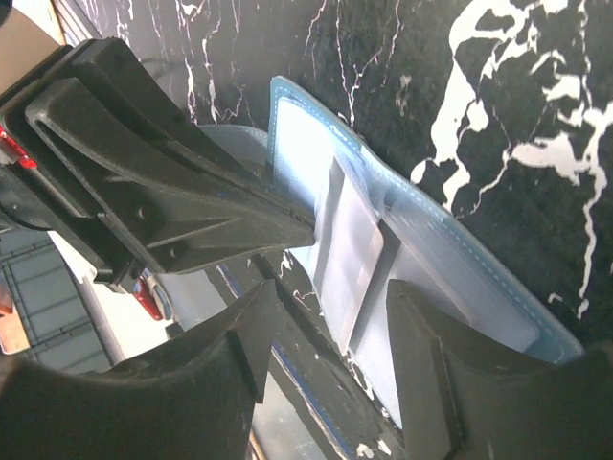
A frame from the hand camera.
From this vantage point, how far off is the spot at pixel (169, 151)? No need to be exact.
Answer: 19 centimeters.
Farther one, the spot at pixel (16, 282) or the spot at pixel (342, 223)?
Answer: The farther one is the spot at pixel (16, 282).
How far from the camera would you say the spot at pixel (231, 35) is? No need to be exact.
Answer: Around 22 centimeters.
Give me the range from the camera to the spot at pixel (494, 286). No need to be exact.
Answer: Roughly 12 centimeters.
